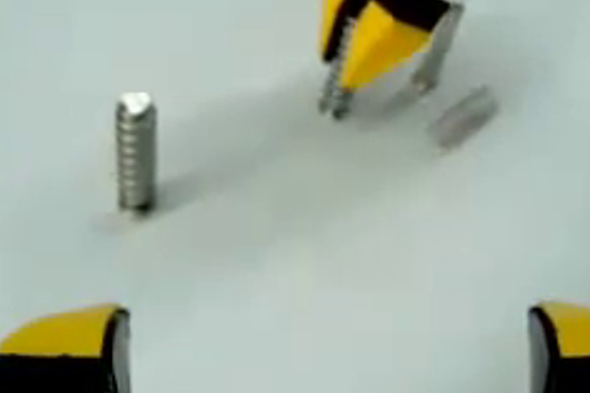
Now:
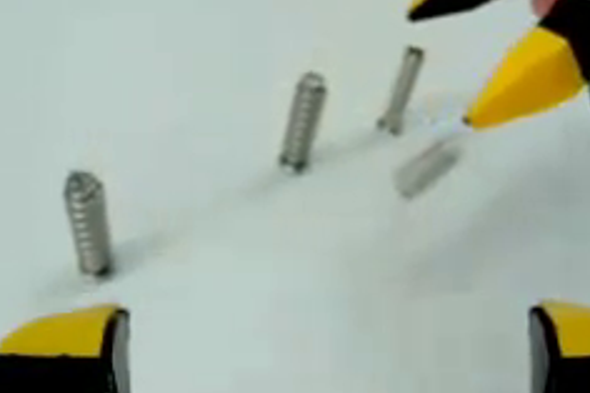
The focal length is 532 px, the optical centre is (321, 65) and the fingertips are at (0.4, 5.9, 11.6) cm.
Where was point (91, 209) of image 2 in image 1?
[141, 132]
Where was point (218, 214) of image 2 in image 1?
[255, 160]
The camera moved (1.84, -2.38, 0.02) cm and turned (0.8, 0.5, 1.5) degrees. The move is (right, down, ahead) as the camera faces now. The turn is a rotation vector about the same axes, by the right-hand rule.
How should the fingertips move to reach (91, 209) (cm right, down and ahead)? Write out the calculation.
Same point in image 1: (141, 132)
Lens distortion: too large to triangulate
Depth ≈ 17.5 cm
Right of the camera ≈ -8.3 cm
Down from the camera ≈ 5.2 cm
From the fingertips = (right, down, depth) − fingertips = (-8.3, 5.2, 17.5) − (0.4, 5.9, 11.6) = (-8.7, -0.7, 5.9) cm
Between the fingers? no
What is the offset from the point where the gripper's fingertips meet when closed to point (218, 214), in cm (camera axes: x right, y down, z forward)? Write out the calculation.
Same point in image 1: (255, 160)
Lens distortion: too large to triangulate
Depth ≈ 24.5 cm
Right of the camera ≈ -4.9 cm
Down from the camera ≈ 7.1 cm
From the fingertips = (right, down, depth) − fingertips = (-4.9, 7.1, 24.5) − (0.4, 5.9, 11.6) = (-5.3, 1.2, 12.9) cm
Between the fingers? no
